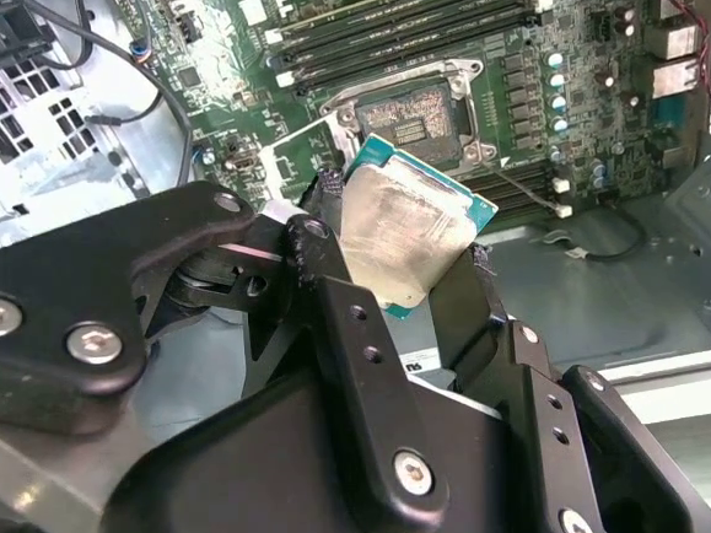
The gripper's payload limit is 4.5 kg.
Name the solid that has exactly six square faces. A cube has exactly six square faces.
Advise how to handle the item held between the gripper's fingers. Hold it gently by its edges and avoid touching the contacts underneath.
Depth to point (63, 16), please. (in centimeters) About 27 cm.
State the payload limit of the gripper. 4.5 kg
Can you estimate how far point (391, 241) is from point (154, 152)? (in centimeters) approx 26 cm
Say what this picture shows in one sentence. A black gripper is holding a processor over a green motherboard inside an open computer case.
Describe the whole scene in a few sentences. A black robotic gripper holds a square chip with a metal top and green edges above an open computer chassis. Behind it is a green circuit board with an open socket in a metal frame and long black slots on either side of it. Cables and bare metal panels surround the board.
